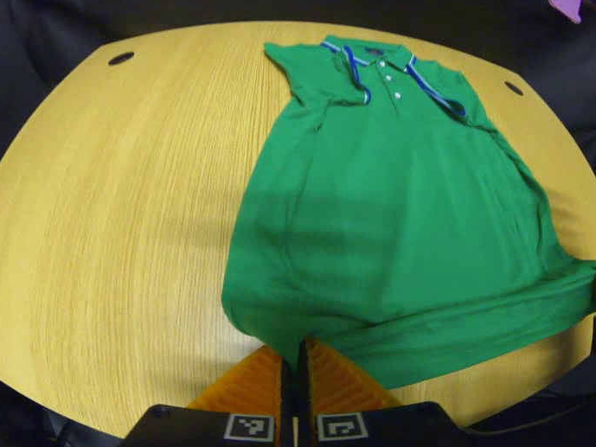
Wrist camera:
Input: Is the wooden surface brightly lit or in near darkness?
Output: Brightly lit
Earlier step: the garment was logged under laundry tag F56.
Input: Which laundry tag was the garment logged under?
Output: The garment was logged under laundry tag F56.
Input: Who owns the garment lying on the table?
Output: Can't tell from the photo
Input: Camera-to-green shirt seen at (394, 233) range? Measure in centimeters. Round it. Digits only.
Output: 18
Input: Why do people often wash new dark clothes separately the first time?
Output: Loose dye can run and stain other clothes.
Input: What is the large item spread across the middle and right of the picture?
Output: A green polo shirt
Input: Report the point-to-point distance between pixel (177, 230) and pixel (228, 405). Measure in centimeters. Round it. Digits only.
Output: 14
Input: Of pixel (123, 327) and the table seen at (108, 215), which is a longer way from the camera?
Output: table seen at (108, 215)
